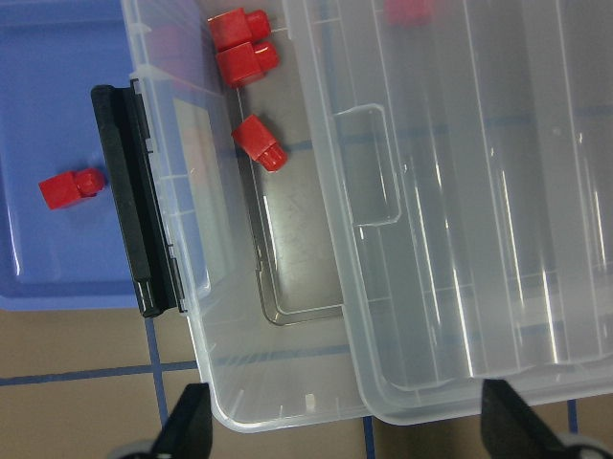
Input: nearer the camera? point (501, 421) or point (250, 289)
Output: point (501, 421)
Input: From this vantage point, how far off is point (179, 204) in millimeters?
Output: 325
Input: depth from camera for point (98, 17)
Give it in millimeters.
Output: 463
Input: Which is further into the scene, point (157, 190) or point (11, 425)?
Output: point (11, 425)
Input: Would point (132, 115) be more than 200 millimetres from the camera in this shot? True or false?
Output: True
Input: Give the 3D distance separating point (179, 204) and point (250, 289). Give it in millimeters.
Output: 166
